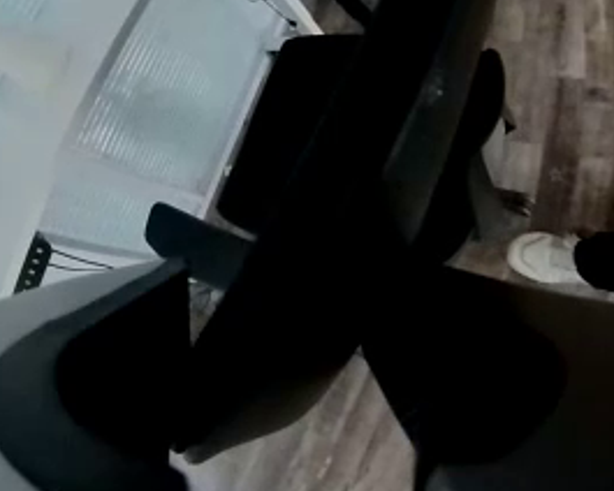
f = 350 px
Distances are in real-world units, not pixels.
The direct distance between the point at <381, 411> and the point at <121, 198> works out to 106.1 centimeters.
The point at <161, 93> has a depth from the camera of 104.3 centimeters.
The depth of the point at <170, 103> is 108.8 centimeters.
Looking at the point at <381, 411> and the point at <545, 163>, what sits nearer the lens is the point at <545, 163>.
